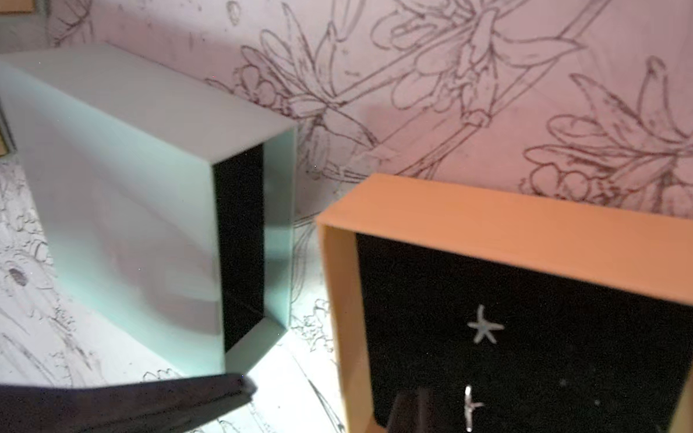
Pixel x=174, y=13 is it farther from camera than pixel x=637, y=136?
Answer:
yep
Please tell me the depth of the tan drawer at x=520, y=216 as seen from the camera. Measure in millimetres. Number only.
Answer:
89
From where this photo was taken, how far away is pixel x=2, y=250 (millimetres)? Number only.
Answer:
335
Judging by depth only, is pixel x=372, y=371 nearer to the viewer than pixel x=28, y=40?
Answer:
yep
